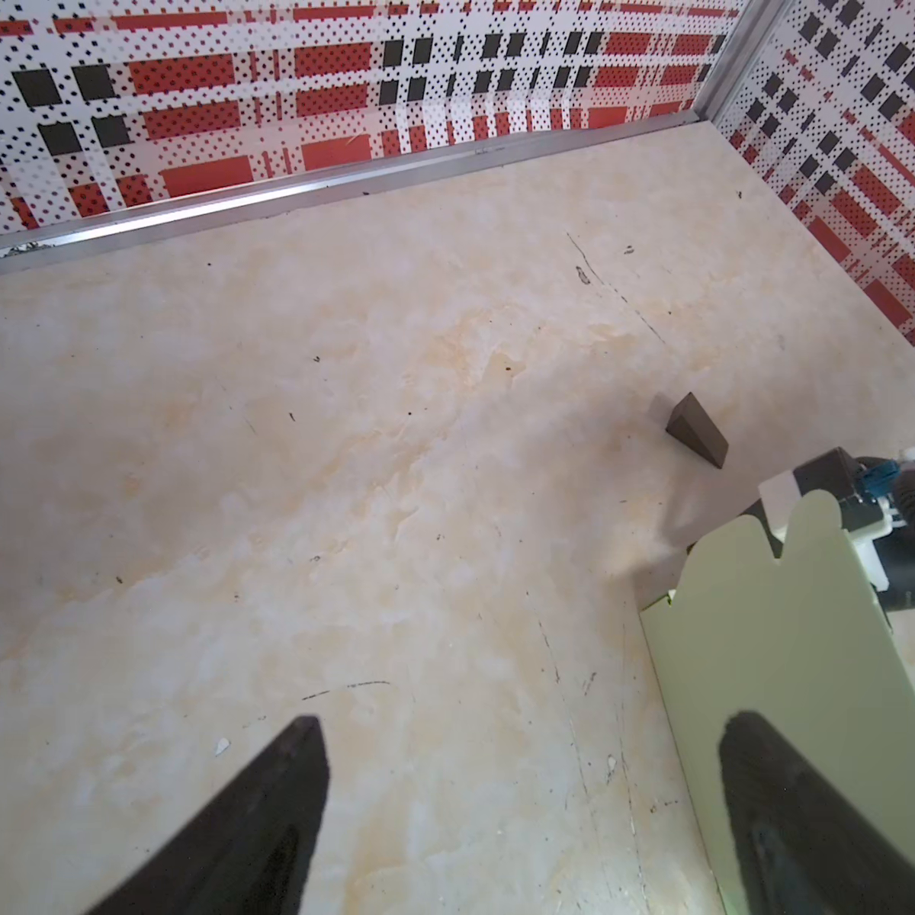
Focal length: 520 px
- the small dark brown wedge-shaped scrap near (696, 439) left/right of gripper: right
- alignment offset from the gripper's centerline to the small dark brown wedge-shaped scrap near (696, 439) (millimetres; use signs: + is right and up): 151, -103
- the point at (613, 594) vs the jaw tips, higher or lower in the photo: higher
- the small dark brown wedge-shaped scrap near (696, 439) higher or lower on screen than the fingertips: higher
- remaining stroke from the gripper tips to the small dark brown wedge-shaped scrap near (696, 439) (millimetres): 340
